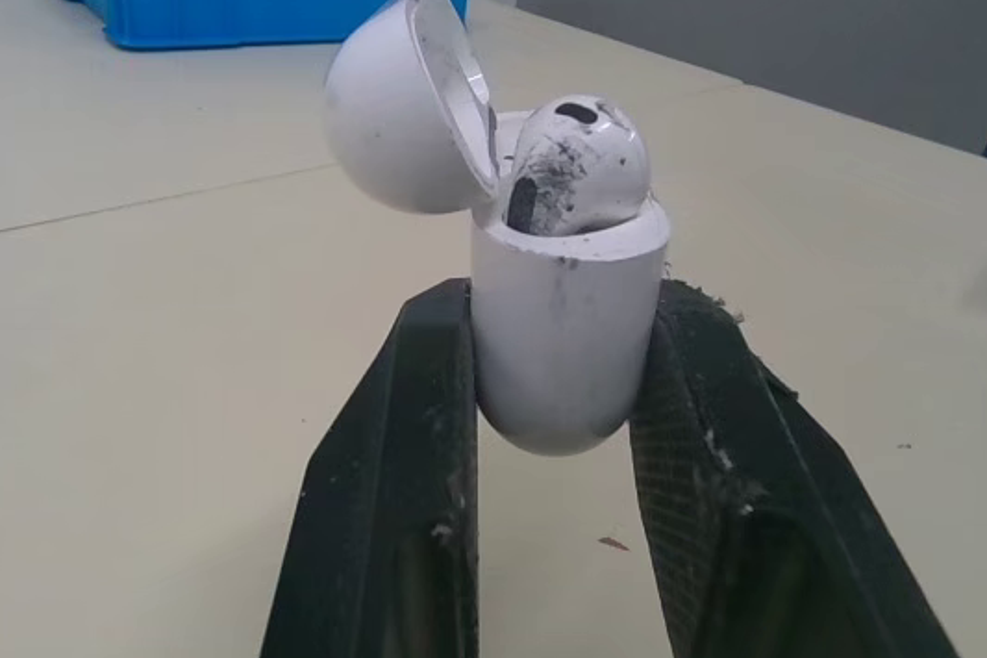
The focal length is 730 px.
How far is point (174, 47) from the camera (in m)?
0.490
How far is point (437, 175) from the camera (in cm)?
7.1
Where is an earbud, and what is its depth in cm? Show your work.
Pixel: (582, 162)
Endpoints: (513, 166), (649, 166)
Size in pixels = 649 - 513 = 136 px
Actual size ≈ 1.4 cm
Distance = focal length × actual size / size in pixels = 730 × 1.4 / 136 = 7.5 cm
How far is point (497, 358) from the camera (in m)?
0.076
